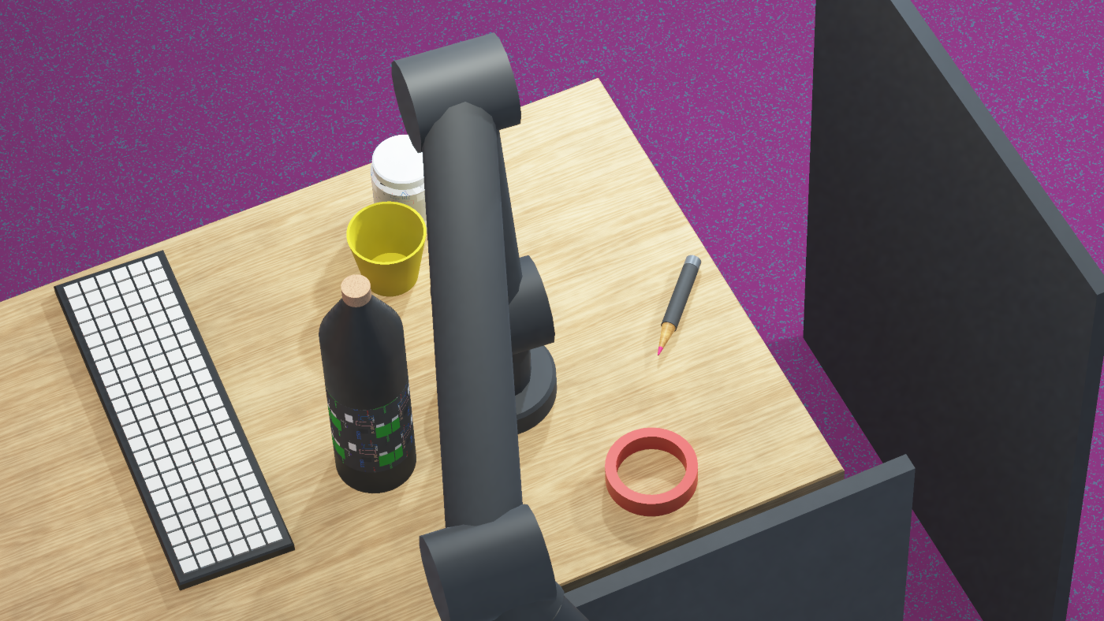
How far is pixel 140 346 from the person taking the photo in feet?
13.921

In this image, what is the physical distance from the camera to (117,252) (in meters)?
5.228

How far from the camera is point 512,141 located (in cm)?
442.3

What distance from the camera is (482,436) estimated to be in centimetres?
372.4

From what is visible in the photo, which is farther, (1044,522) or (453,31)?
(453,31)

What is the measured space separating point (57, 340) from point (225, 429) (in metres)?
0.240

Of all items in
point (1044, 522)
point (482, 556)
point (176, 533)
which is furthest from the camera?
point (1044, 522)

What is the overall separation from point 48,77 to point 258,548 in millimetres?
1518

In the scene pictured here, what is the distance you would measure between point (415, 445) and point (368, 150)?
124.1 centimetres

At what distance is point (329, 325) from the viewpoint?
3.952 m

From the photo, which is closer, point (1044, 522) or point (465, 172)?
point (465, 172)

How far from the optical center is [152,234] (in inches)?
206.49

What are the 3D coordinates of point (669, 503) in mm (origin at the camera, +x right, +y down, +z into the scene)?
(126, 206, 4092)

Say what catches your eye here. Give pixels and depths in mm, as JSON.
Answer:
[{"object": "marker", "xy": [679, 299], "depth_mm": 4255}]

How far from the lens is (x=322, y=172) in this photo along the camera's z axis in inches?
208.74

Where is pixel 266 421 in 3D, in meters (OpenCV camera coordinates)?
(-0.312, 0.121, 4.195)

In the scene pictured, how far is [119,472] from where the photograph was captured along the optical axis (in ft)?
13.646

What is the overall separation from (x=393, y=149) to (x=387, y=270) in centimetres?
14.6
